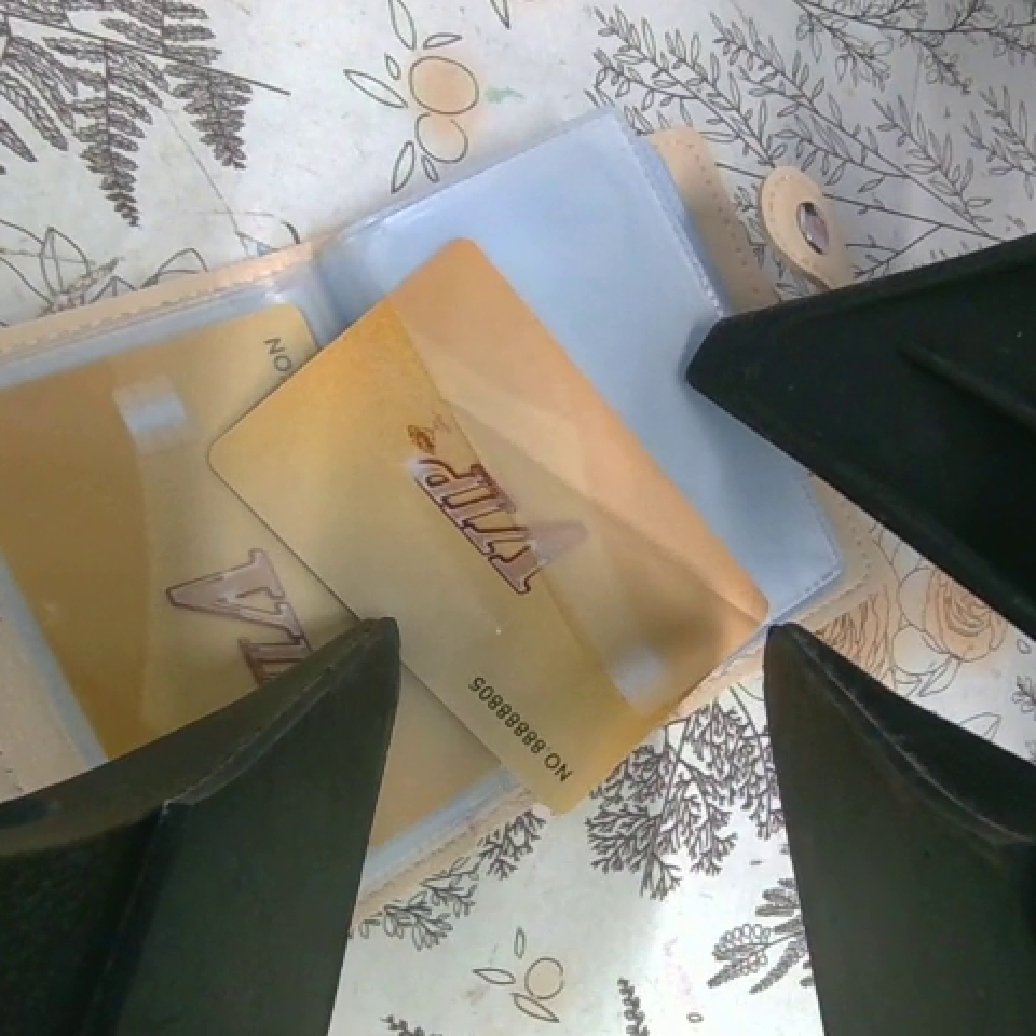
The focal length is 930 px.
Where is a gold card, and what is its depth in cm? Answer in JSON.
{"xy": [441, 465], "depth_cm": 15.0}
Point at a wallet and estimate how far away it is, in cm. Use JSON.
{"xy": [55, 581], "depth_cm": 12.9}
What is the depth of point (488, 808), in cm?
16.0
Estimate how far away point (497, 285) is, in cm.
15.4
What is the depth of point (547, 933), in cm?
16.6
